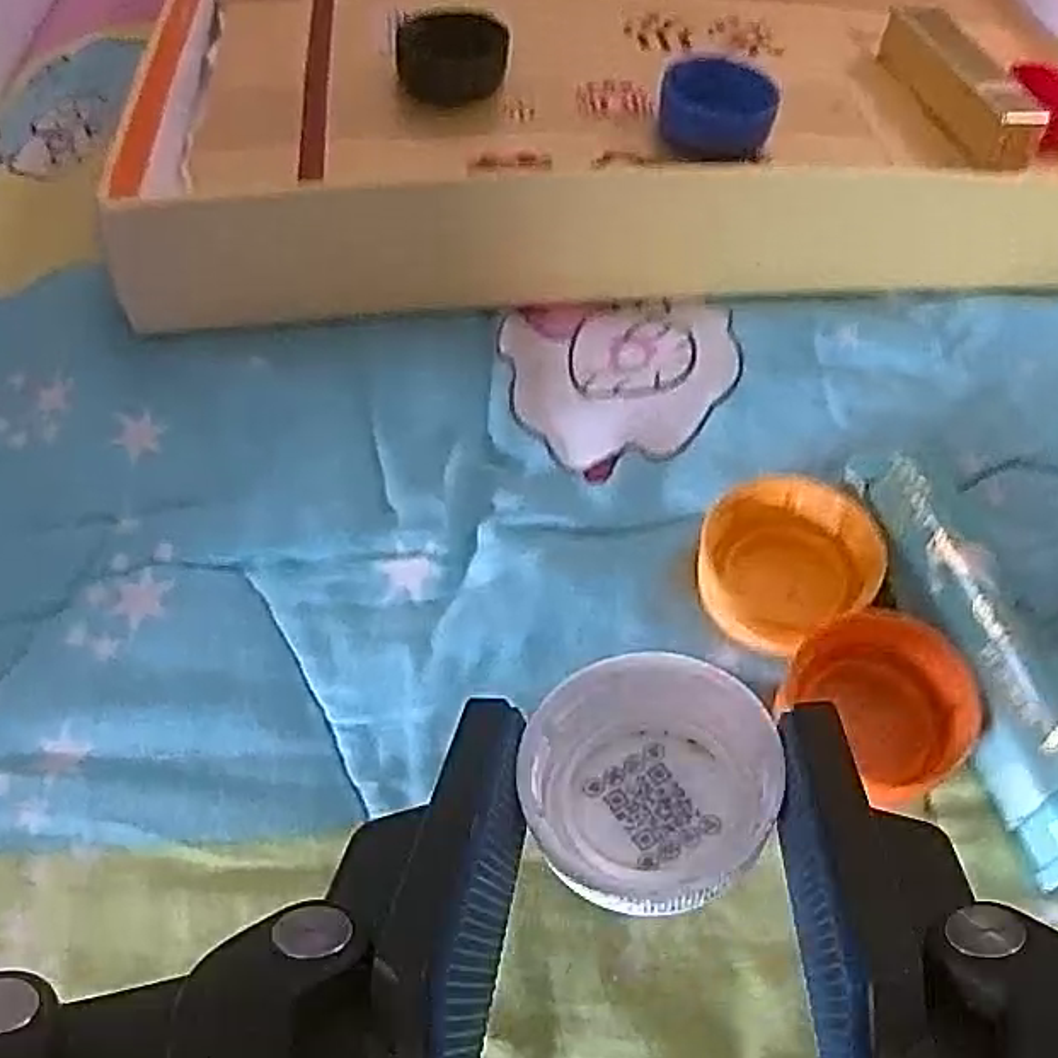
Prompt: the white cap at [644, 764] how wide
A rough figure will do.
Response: Approximately 32 mm

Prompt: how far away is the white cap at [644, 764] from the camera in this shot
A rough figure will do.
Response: Approximately 121 mm

